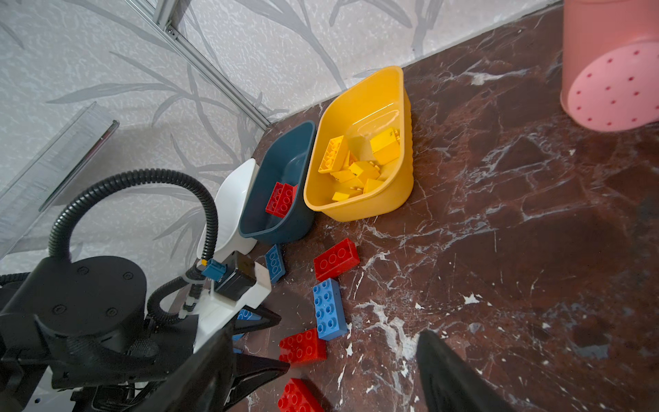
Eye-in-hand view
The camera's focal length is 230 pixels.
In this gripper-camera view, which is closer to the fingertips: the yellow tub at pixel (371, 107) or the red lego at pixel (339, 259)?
The red lego.
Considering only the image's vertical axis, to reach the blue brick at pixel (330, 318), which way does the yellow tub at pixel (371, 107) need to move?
Down.
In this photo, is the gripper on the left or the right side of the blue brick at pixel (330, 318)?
Left.
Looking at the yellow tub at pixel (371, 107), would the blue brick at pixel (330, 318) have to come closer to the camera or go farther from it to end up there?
Farther.
